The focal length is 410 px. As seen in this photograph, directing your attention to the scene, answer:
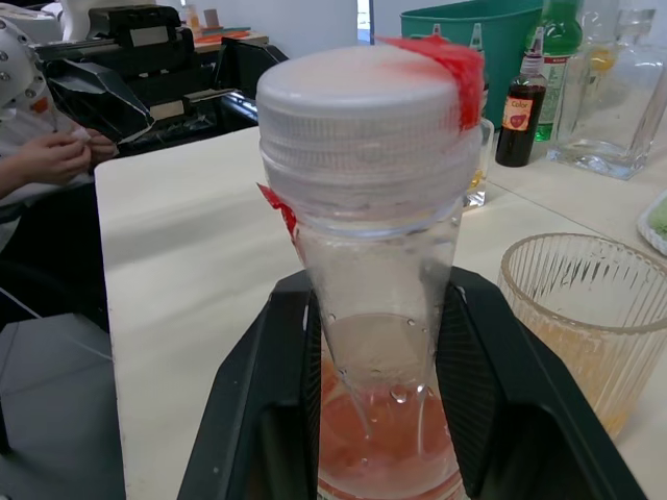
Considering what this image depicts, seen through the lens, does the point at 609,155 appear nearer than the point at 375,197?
No

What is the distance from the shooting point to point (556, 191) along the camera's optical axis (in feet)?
1.408

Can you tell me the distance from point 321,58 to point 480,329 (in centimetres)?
5.5

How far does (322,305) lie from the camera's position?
0.264 feet

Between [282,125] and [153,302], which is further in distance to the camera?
[153,302]

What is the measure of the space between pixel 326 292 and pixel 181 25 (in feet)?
0.658

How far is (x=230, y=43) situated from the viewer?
0.712 feet

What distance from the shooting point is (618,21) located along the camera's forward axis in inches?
15.53

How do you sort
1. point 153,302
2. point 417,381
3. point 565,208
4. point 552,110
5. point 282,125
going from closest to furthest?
point 282,125 < point 417,381 < point 153,302 < point 565,208 < point 552,110

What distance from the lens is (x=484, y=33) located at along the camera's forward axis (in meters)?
0.466

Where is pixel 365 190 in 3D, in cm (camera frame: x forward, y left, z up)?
(6.0, -0.5, 0.9)

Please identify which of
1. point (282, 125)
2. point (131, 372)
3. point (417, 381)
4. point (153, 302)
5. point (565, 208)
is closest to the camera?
point (282, 125)

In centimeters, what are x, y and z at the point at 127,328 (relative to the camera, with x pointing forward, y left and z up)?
(29.0, 14.8, -5.8)

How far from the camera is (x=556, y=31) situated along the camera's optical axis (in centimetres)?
47.3

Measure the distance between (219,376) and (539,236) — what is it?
17.7 cm

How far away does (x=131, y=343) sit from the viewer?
0.278 m

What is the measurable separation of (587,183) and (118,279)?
18.75 inches

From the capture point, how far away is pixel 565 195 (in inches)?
16.59

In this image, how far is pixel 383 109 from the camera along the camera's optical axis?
0.056 meters

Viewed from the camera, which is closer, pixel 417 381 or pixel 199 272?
pixel 417 381

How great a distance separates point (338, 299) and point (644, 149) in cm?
50.8

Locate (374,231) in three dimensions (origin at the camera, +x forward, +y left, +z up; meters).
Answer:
(0.065, -0.006, 0.003)

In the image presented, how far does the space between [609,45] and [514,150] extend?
0.434 feet
